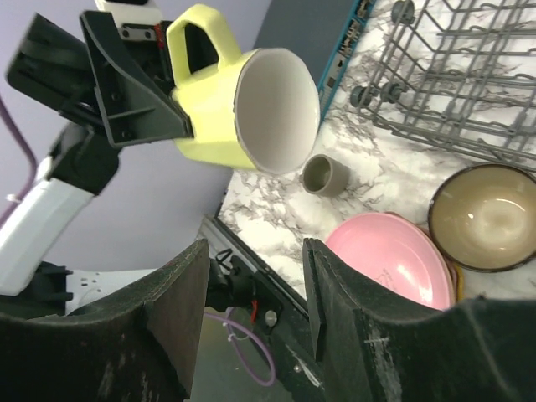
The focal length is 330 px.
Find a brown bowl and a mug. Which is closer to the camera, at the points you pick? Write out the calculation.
Brown bowl: at (482, 209), depth: about 37.2 cm
Mug: at (252, 106), depth: about 21.2 cm
Comparison: 21.2 < 37.2
Answer: mug
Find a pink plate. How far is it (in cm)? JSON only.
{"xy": [380, 244], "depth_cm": 42.4}
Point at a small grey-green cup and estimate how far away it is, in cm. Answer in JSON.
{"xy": [328, 183], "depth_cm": 51.0}
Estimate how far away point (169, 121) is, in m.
0.231
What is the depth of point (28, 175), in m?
0.648
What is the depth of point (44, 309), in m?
0.426
